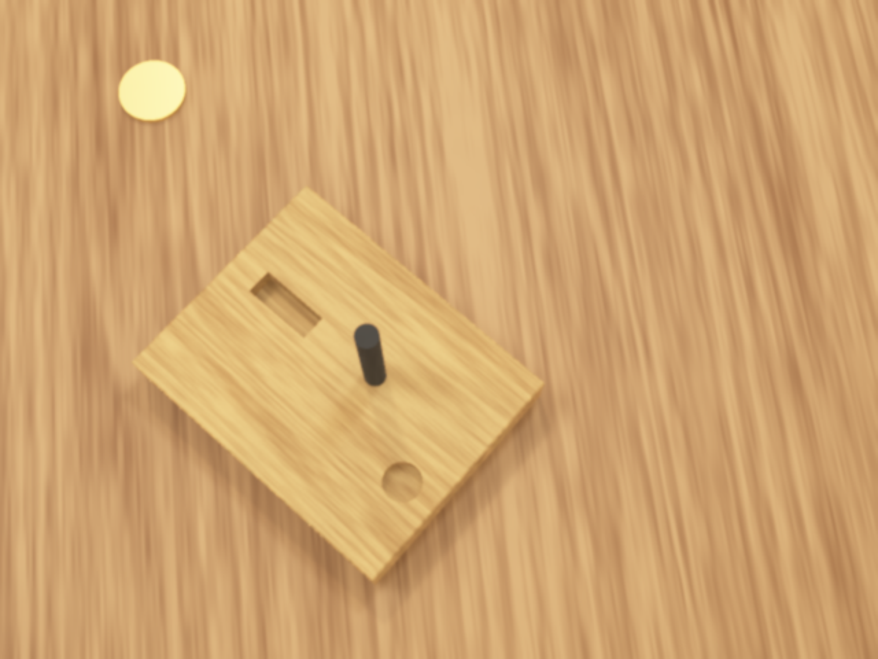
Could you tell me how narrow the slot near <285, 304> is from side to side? Approximately 0.8 cm
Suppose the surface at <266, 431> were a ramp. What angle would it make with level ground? Approximately 0°
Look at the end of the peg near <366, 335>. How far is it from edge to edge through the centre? Approximately 0.7 cm
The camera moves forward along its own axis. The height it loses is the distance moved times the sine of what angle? Approximately 73°
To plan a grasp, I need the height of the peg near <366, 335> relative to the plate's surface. Approximately 4.1 cm
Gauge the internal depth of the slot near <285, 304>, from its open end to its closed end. Approximately 0.7 cm
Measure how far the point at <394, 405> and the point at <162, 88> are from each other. Approximately 13.6 cm
